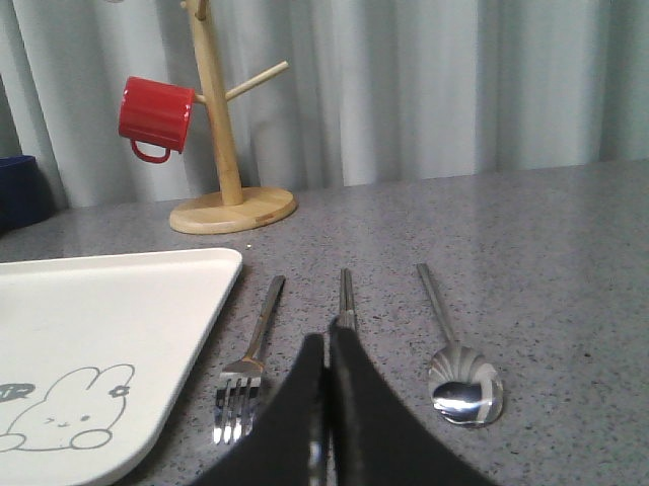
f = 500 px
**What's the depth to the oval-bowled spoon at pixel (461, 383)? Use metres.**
0.257

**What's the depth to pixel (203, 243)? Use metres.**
0.511

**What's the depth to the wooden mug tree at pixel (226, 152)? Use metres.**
0.565

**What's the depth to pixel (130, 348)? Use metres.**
0.332

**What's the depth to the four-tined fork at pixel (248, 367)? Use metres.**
0.275

